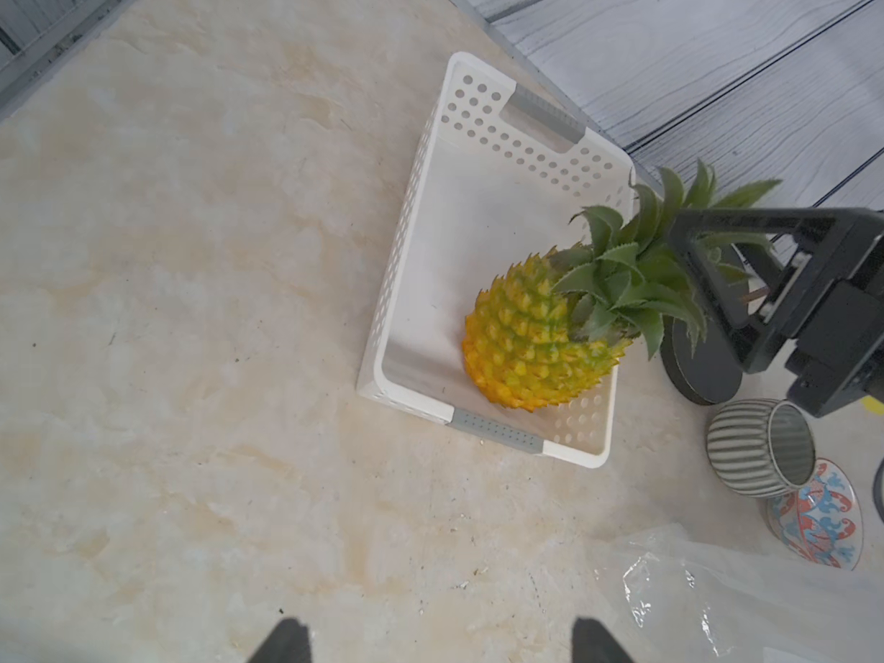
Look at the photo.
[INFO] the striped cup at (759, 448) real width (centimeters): 11.4
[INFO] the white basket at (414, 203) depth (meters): 0.359
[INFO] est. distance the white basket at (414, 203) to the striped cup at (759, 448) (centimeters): 41.7
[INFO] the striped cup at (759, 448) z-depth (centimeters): 49.0
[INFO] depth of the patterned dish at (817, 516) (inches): 21.1
